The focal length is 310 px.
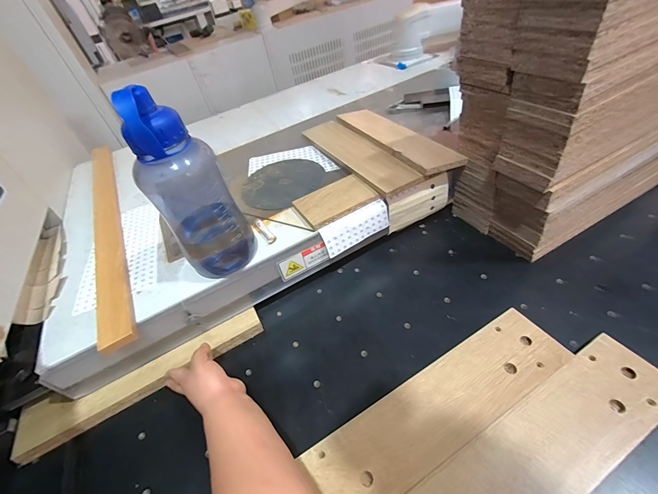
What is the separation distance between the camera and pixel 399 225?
0.600 metres

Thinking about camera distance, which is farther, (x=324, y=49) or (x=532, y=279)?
(x=324, y=49)

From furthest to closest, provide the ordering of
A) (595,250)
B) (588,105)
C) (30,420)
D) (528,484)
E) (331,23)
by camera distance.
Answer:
(331,23) → (595,250) → (30,420) → (588,105) → (528,484)

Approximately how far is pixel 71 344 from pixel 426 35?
118.0cm

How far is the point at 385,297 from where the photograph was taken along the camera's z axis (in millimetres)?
539

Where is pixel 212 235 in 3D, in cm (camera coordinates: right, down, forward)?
(-16.9, -1.7, 44.9)

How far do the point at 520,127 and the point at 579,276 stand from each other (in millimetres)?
267

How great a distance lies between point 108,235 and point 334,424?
1.800 feet

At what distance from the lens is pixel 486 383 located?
393 millimetres

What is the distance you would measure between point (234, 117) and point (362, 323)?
0.763 m

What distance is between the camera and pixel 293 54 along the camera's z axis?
209.0cm

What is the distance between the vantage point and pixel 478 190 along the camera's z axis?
0.570 meters

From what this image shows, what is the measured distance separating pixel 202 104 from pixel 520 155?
6.816 feet

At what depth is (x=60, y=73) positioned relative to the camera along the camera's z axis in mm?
1399

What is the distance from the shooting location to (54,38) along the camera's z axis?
141.6cm

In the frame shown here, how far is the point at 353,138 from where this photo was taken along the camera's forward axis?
0.703 metres

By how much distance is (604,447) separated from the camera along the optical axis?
1.075ft

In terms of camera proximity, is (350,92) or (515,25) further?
(350,92)

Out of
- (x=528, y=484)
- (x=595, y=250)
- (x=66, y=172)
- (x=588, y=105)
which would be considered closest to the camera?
(x=528, y=484)

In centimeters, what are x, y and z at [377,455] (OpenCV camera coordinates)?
(5.6, 24.1, 35.8)

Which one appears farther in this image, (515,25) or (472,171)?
(472,171)

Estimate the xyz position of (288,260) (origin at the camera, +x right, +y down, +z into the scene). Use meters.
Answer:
(-0.068, 0.022, 0.520)

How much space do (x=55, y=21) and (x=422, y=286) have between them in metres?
2.058
